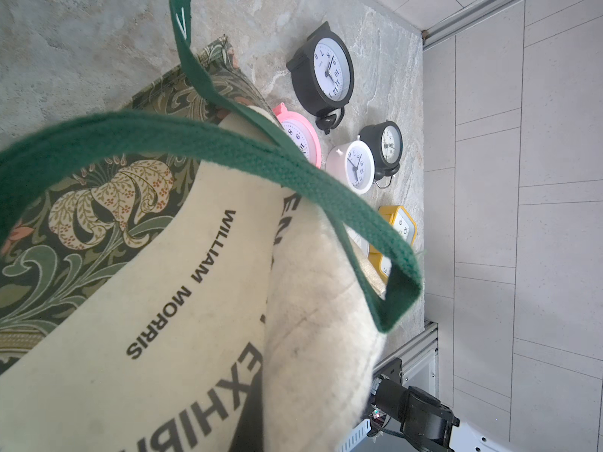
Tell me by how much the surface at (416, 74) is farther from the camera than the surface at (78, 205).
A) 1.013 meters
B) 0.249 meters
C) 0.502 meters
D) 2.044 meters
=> C)
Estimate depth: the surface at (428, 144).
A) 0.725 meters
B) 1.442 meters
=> A)
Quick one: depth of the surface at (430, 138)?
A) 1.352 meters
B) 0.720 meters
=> B)
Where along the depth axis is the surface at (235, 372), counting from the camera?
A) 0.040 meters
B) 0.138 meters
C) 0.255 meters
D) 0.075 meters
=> D)
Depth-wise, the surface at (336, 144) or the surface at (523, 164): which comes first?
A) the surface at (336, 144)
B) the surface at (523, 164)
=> A)
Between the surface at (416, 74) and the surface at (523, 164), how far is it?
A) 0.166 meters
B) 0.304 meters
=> B)
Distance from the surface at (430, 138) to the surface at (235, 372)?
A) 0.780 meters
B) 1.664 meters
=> A)
